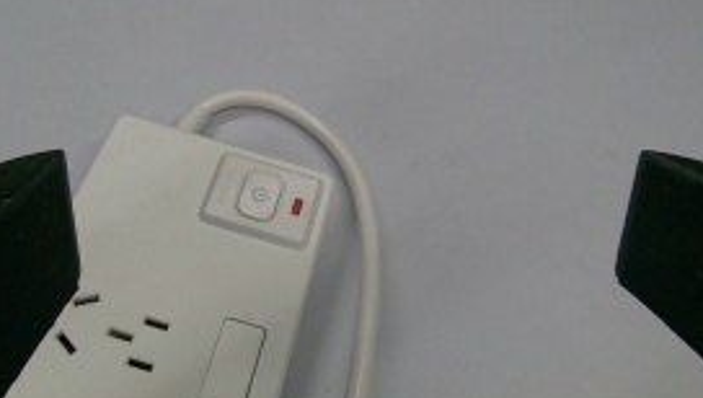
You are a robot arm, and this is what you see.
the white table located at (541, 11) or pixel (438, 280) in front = Pixel (438, 280).
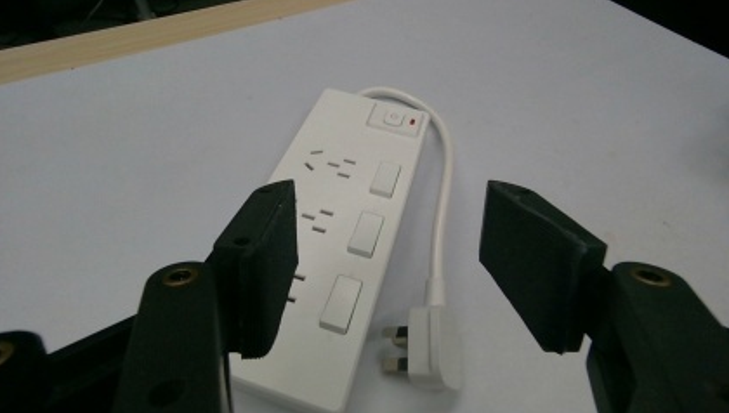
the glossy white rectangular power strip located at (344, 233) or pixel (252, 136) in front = The glossy white rectangular power strip located at (344, 233).
